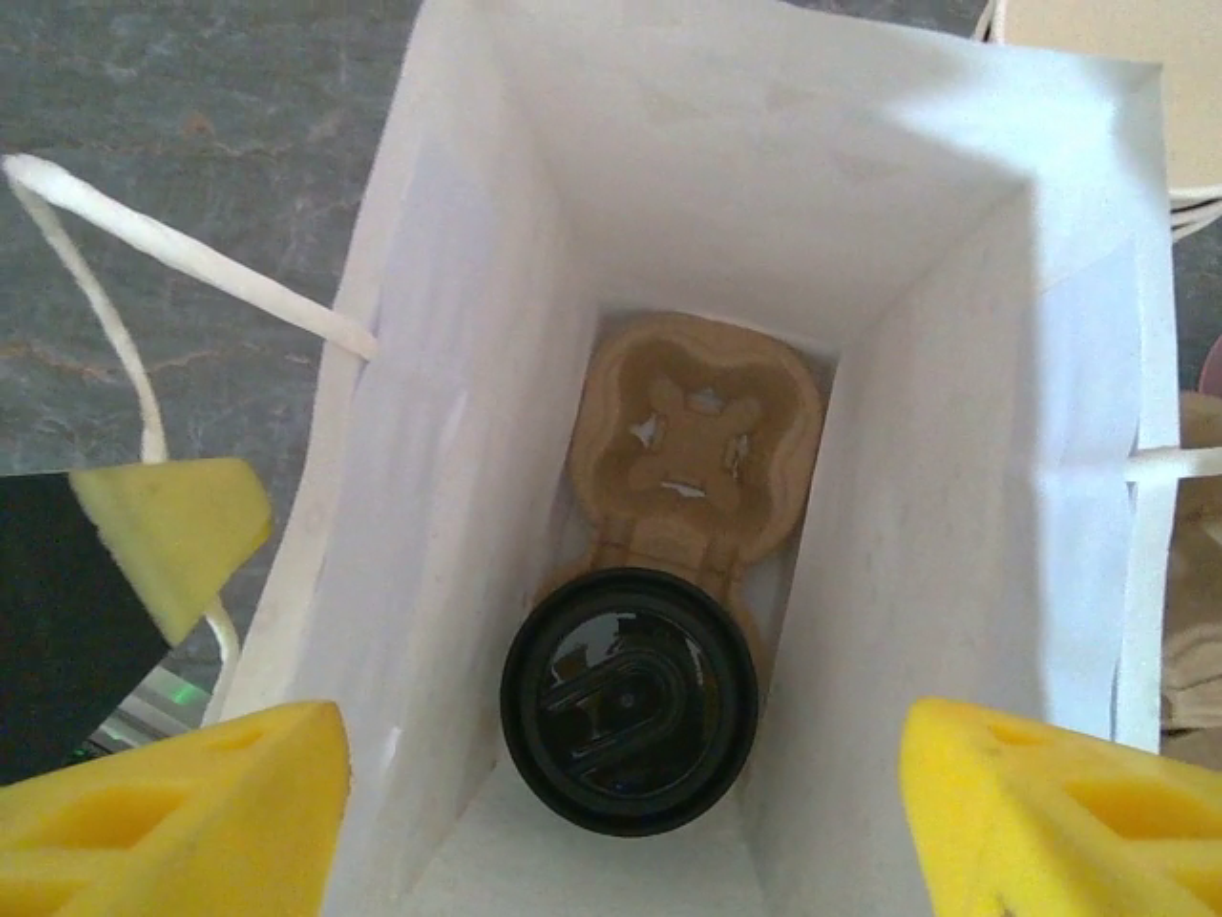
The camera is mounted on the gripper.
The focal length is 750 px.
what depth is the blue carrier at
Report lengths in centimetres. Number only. Blue carrier not visible.
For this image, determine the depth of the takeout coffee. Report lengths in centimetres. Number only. 26.2
